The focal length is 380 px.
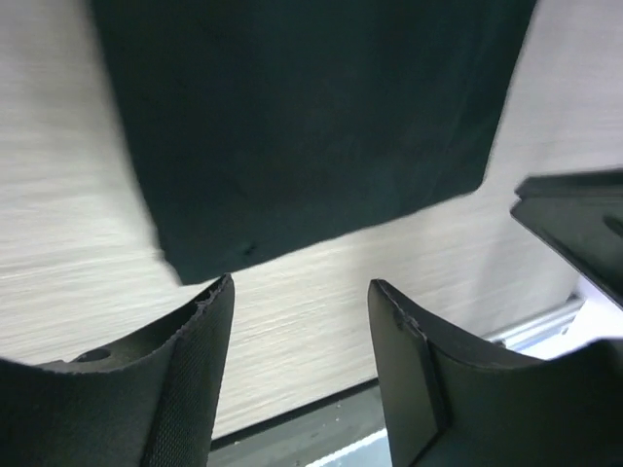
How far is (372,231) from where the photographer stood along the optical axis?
317 mm

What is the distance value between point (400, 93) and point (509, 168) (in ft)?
0.591

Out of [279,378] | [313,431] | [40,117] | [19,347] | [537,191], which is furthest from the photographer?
[313,431]

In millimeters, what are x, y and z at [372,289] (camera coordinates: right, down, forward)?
(21, 19, 136)

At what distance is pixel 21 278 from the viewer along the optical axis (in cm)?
20.5

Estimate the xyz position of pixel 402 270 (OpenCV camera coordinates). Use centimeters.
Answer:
(8.6, 3.4, 36.7)

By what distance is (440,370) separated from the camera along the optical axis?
0.070 meters

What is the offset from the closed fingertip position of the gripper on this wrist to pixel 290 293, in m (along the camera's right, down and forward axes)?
(-0.014, 0.029, 0.161)

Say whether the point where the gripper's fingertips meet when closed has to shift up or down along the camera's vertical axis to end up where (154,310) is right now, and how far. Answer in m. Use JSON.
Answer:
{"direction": "down", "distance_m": 0.033}

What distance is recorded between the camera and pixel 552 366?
0.043 metres

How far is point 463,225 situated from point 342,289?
0.460 ft

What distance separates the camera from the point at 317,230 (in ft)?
0.907

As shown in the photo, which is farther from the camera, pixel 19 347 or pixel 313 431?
pixel 313 431

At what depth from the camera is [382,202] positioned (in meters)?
0.286

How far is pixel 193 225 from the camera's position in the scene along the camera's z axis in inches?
9.12

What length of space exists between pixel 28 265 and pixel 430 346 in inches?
8.50

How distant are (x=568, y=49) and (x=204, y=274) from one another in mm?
341

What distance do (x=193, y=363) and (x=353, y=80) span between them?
0.186 m

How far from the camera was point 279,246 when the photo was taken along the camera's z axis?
27.1cm

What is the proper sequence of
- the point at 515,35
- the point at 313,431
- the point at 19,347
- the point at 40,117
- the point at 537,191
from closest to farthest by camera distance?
the point at 40,117
the point at 537,191
the point at 19,347
the point at 515,35
the point at 313,431

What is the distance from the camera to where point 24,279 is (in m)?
0.205

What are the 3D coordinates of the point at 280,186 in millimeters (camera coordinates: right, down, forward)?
(-20, -31, 237)

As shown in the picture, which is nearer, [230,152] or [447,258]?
[230,152]

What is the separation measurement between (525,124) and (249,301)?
0.284 metres

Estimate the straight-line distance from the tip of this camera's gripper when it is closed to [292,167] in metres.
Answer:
0.103

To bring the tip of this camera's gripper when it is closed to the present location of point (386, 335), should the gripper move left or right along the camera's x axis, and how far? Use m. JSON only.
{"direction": "right", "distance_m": 0.025}

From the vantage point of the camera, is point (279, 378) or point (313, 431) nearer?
point (279, 378)
